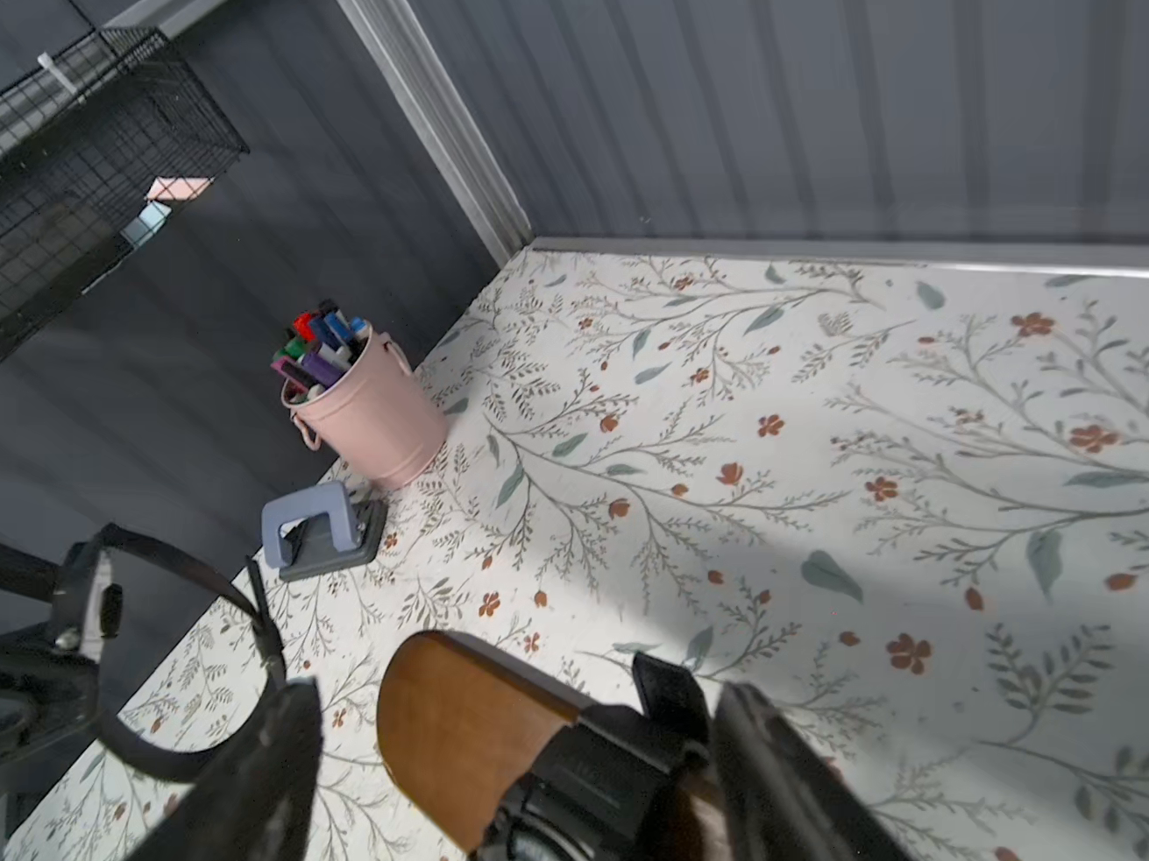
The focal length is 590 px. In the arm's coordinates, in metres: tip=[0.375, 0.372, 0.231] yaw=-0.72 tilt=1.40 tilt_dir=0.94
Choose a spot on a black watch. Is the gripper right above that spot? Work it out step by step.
Black watch: pixel (558, 859)
Spot straight below the gripper: (644, 829)
Error right in the picture ≈ -0.019 m
Error up in the picture ≈ -0.004 m
Picture right, in the arm's axes = (cos(yaw), sin(yaw)) = (cos(-0.72), sin(-0.72)) = (0.752, -0.659)
Picture up, in the arm's axes = (-sin(yaw), cos(yaw)) = (0.659, 0.752)
Move = error right × picture right + error up × picture up = -0.019 × (0.752, -0.659) + (-0.004) × (0.659, 0.752) = (-0.017, 0.010) m
Target = tip + move = (0.375, 0.372) + (-0.017, 0.010) = (0.358, 0.382) m
Distance to move = √((-0.017)² + 0.010²) = 0.01972 m
Lined up (within 0.02 m)? 0.01972 < 0.02, so yes
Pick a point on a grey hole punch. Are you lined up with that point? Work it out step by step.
Grey hole punch: pixel (336, 534)
Spot straight below the gripper: (644, 829)
Error right in the picture ≈ -0.270 m
Error up in the picture ≈ 0.263 m
Picture right, in the arm's axes = (cos(yaw), sin(yaw)) = (cos(-0.72), sin(-0.72)) = (0.752, -0.659)
Picture up, in the arm's axes = (-sin(yaw), cos(yaw)) = (0.659, 0.752)
Move = error right × picture right + error up × picture up = -0.270 × (0.752, -0.659) + 0.263 × (0.659, 0.752) = (-0.030, 0.376) m
Target = tip + move = (0.375, 0.372) + (-0.030, 0.376) = (0.345, 0.748) m
Distance to move = √((-0.030)² + 0.376²) = 0.377 m
Lined up (within 0.02 m)? 0.377 ≥ 0.02, so no
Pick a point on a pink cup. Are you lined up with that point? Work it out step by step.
Pink cup: pixel (377, 418)
Spot straight below the gripper: (644, 829)
Error right in the picture ≈ -0.214 m
Error up in the picture ≈ 0.324 m
Picture right, in the arm's axes = (cos(yaw), sin(yaw)) = (cos(-0.72), sin(-0.72)) = (0.752, -0.659)
Picture up, in the arm's axes = (-sin(yaw), cos(yaw)) = (0.659, 0.752)
Move = error right × picture right + error up × picture up = -0.214 × (0.752, -0.659) + 0.324 × (0.659, 0.752) = (0.053, 0.385) m
Target = tip + move = (0.375, 0.372) + (0.053, 0.385) = (0.428, 0.757) m
Distance to move = √(0.053² + 0.385²) = 0.389 m
Lined up (within 0.02 m)? 0.389 ≥ 0.02, so no
